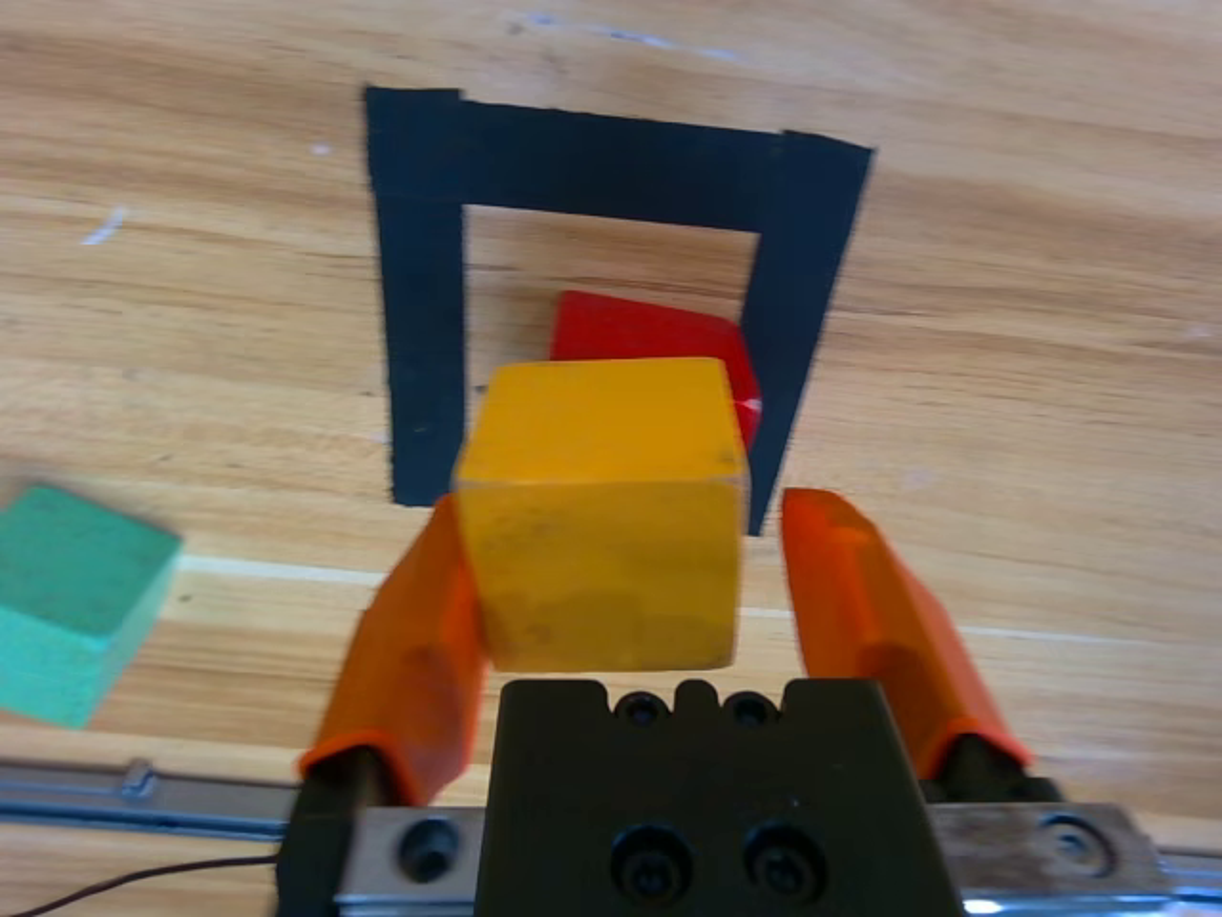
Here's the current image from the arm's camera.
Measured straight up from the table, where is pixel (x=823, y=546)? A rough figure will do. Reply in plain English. It's 0.07m up.
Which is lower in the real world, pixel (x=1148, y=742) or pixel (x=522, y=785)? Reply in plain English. It's pixel (x=1148, y=742).
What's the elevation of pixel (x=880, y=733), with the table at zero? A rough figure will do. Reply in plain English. Its height is 0.11m.
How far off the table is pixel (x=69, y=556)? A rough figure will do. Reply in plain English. Its height is 0.02m.
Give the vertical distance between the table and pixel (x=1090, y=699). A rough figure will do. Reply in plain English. It's 0.00m up.
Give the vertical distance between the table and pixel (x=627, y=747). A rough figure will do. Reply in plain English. It's 0.12m up.
